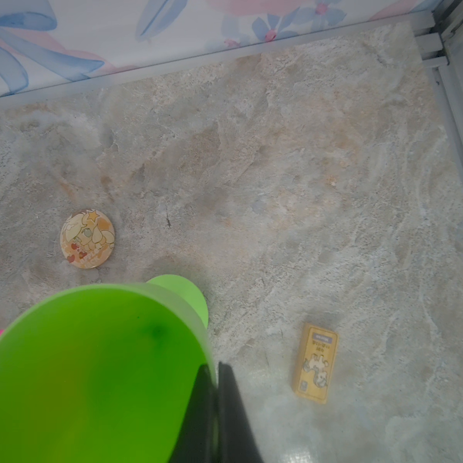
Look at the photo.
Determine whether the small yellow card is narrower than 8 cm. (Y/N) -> Y
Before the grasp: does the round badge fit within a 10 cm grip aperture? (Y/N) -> Y
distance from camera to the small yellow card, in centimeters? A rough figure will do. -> 24 cm
